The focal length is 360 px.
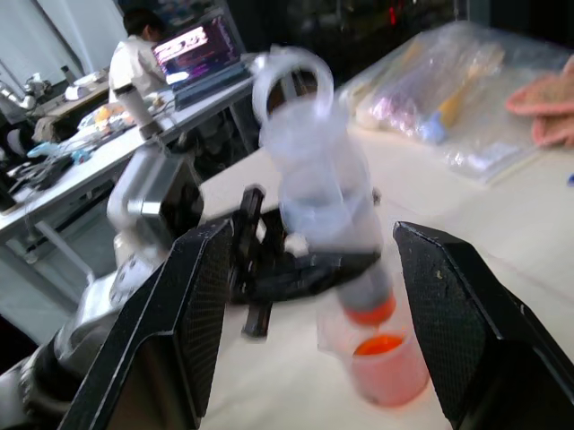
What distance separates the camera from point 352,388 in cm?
30.8

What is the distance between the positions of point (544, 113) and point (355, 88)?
322 millimetres

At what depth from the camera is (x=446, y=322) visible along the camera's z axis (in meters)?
0.071

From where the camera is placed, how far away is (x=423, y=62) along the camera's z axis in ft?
2.099

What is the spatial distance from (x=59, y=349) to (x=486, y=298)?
0.965 ft

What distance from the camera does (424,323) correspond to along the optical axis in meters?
0.082

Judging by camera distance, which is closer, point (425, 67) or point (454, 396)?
point (454, 396)

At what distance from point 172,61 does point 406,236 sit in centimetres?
166.4

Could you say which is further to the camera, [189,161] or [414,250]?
[189,161]

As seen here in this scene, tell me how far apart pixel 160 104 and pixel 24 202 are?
0.670 meters

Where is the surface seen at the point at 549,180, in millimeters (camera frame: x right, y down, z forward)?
(311, -41, 406)

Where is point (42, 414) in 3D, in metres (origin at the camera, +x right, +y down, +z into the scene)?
(-0.189, 0.157, 0.275)

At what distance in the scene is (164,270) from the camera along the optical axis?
7.0 centimetres

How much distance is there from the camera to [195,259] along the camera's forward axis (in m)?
0.072

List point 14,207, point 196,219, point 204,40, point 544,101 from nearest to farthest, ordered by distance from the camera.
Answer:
1. point 196,219
2. point 544,101
3. point 14,207
4. point 204,40

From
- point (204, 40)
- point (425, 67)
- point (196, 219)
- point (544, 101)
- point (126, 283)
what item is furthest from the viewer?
point (204, 40)

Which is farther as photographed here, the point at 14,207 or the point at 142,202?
the point at 14,207

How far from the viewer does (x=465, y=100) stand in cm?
55.2

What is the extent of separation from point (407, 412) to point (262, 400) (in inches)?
5.12

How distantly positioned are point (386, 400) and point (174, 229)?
0.720 ft

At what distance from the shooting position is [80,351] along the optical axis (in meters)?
0.250

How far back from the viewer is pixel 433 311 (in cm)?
7.7

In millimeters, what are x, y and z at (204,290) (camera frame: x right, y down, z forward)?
(-16, 15, 71)
